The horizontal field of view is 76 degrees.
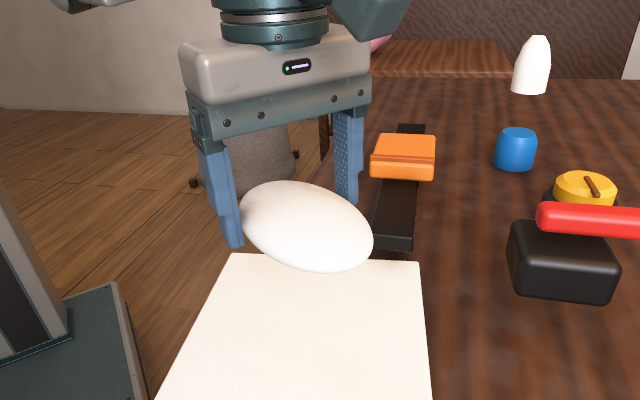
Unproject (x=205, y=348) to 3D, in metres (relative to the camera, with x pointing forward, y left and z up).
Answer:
(0.435, 0.122, -0.158)

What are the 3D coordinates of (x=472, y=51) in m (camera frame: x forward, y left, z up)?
(2.133, -0.794, 0.773)

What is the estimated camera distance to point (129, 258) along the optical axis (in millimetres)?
1848

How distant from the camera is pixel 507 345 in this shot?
0.439m

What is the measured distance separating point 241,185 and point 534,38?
5.866 feet

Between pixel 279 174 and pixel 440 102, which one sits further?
pixel 279 174

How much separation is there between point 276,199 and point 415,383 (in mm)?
233

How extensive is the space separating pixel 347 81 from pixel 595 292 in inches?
12.89

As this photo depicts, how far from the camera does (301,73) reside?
0.239 meters

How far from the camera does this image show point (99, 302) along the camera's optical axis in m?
1.236

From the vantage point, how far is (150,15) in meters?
3.210

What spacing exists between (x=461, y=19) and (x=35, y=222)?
2645 millimetres

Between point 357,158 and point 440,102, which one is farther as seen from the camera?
point 440,102

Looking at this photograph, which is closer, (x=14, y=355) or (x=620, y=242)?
(x=620, y=242)

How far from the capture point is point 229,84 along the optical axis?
22.0cm

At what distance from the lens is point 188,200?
7.472 ft

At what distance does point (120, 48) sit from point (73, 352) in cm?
305.1

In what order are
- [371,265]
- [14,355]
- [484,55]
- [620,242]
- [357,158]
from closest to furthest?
[357,158]
[371,265]
[620,242]
[14,355]
[484,55]

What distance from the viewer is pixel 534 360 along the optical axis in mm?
421

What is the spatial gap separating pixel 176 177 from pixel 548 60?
2250 mm

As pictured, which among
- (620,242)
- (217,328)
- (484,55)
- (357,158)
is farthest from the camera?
(484,55)

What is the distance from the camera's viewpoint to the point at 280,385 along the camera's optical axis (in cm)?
39.2

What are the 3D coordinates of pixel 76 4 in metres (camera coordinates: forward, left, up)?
(0.443, 0.263, 0.211)
